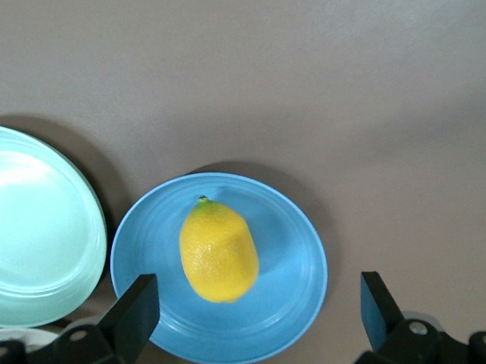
Would the yellow-orange lemon go between two walls 0.1 metres apart? True or false?

True.

How far would I have to move to get from the blue plate at (289, 249) to the pale mint-green plate at (32, 232) in a straight line? A rough figure will do.

0.24 metres.

Which of the two, the yellow-orange lemon or the blue plate at (289, 249), is further from the camera?

The blue plate.

